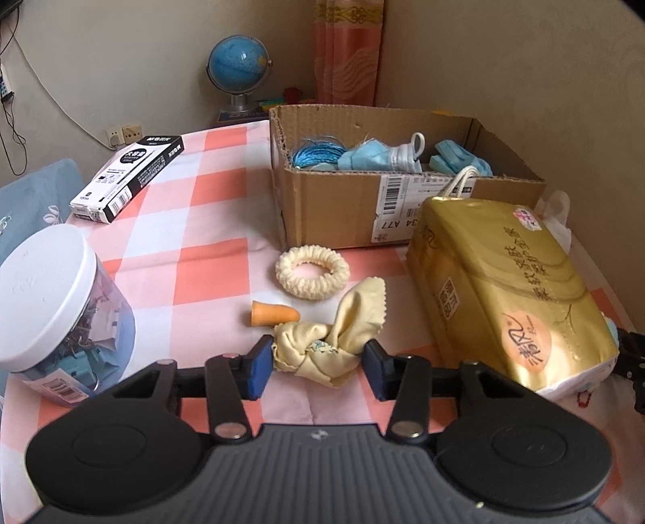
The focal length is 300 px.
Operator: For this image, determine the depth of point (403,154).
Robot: 20.1 cm
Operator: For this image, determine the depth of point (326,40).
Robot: 63.0 cm
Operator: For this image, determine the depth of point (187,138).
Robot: 36.1 cm
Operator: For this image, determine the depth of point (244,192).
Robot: 27.4 cm
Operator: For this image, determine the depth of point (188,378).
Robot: 9.0 cm
